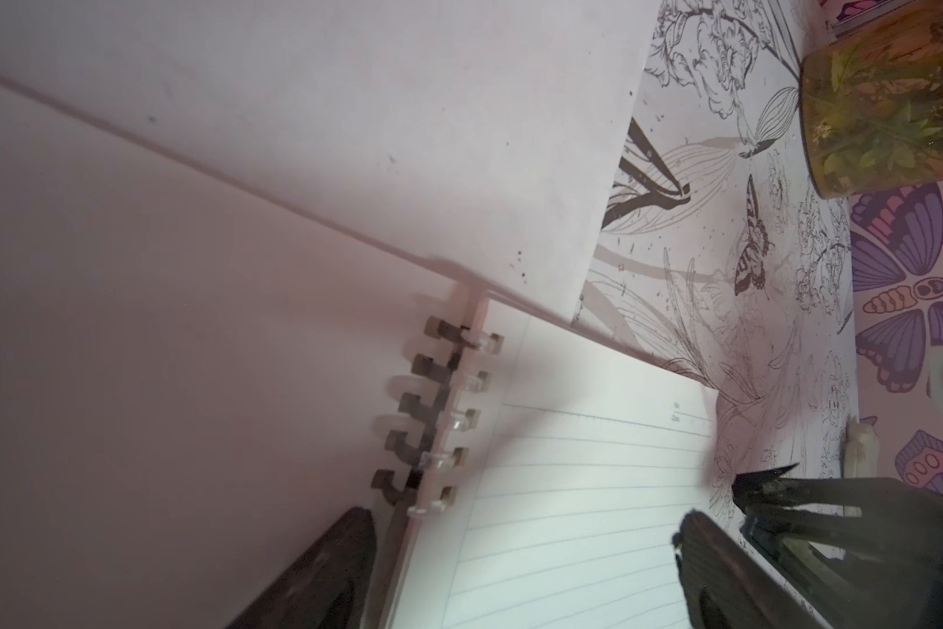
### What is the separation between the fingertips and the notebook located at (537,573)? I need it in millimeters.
About 47 millimeters.

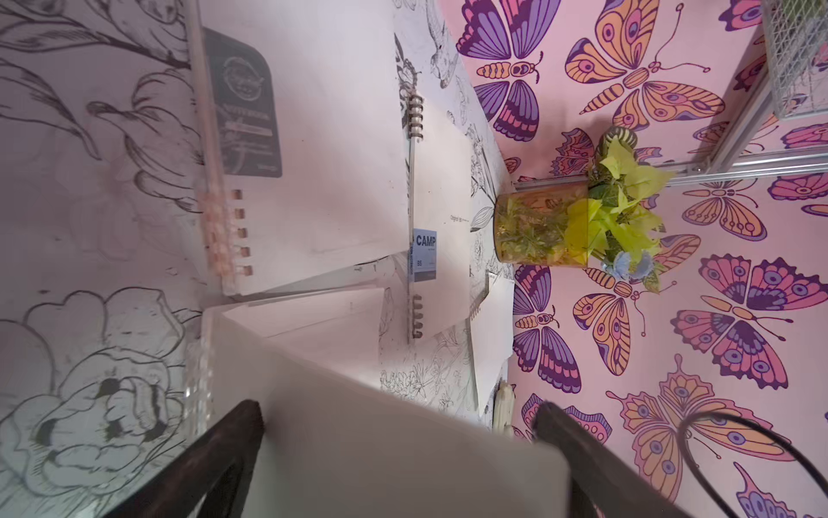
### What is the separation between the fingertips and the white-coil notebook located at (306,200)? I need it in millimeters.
About 143 millimeters.

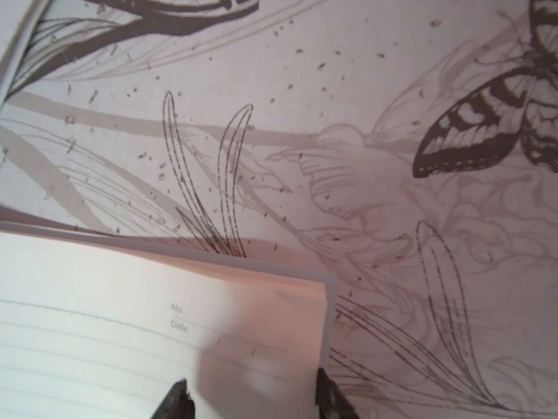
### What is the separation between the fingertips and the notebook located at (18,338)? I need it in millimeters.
About 94 millimeters.

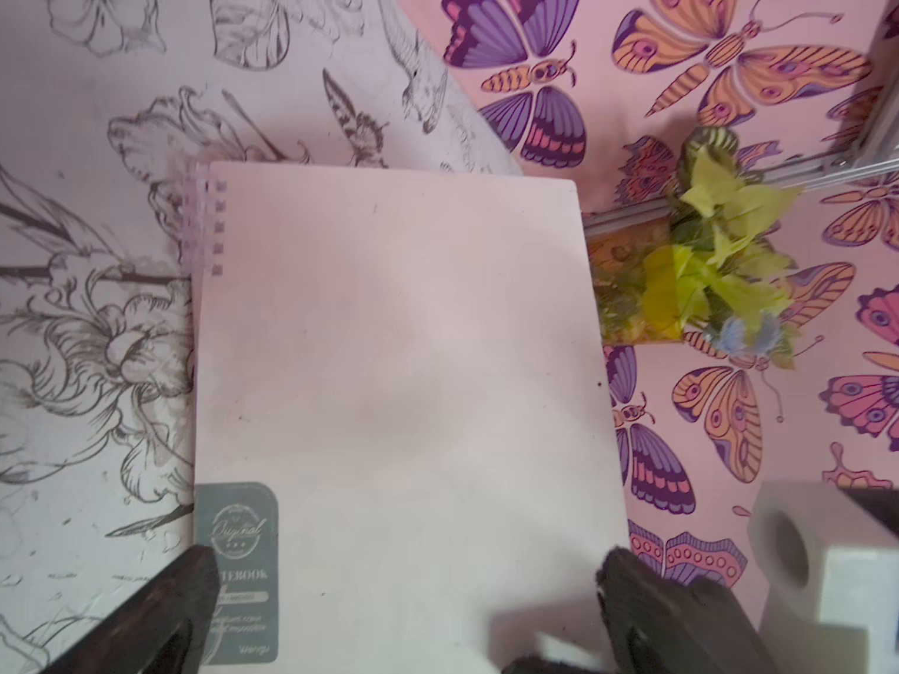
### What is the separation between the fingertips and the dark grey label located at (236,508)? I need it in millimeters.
About 102 millimeters.

